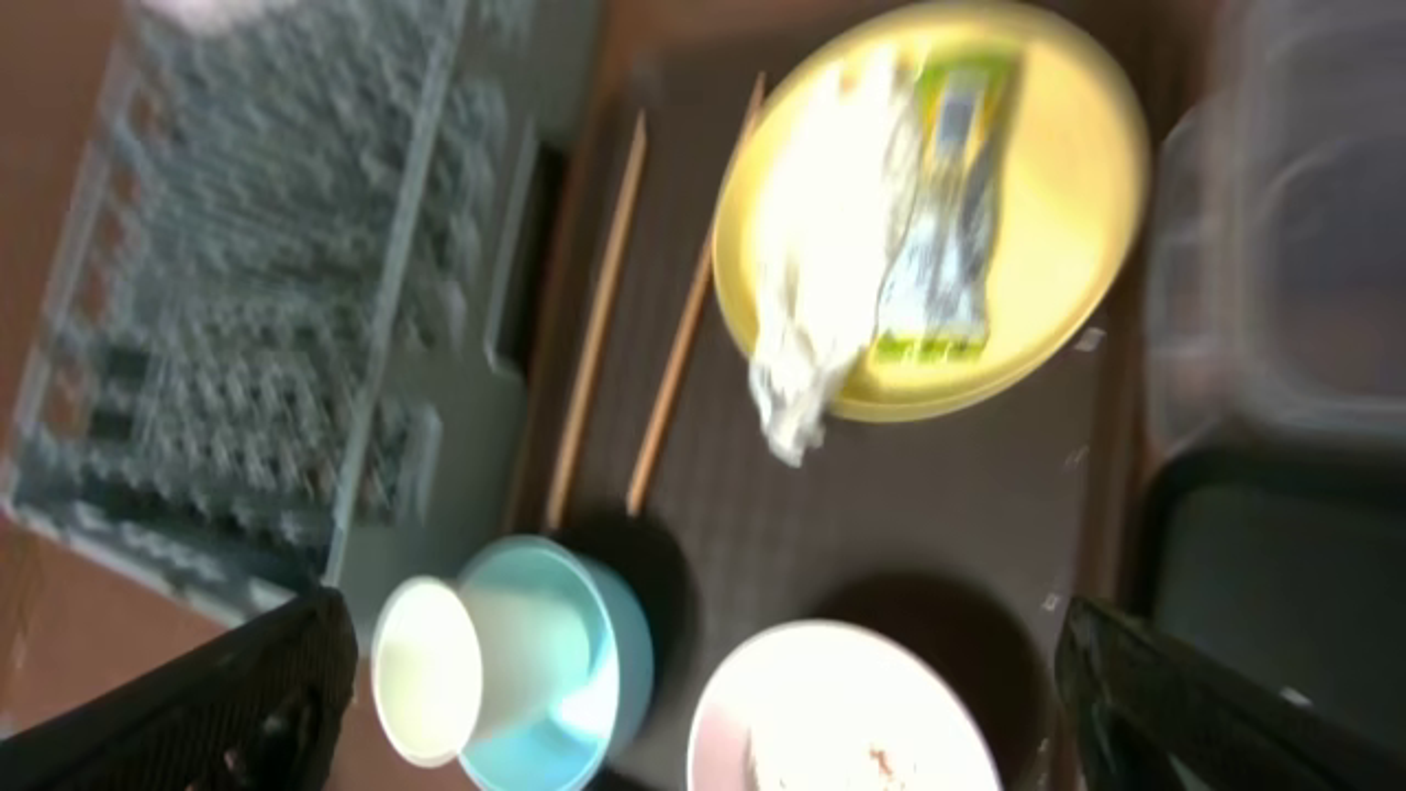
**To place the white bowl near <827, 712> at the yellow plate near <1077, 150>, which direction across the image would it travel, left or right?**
right

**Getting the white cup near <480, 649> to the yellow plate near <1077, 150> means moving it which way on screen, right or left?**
right

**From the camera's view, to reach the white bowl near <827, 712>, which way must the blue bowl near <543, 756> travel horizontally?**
right

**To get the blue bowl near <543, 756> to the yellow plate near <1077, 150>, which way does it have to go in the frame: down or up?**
up

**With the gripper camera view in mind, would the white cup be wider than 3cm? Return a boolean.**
true

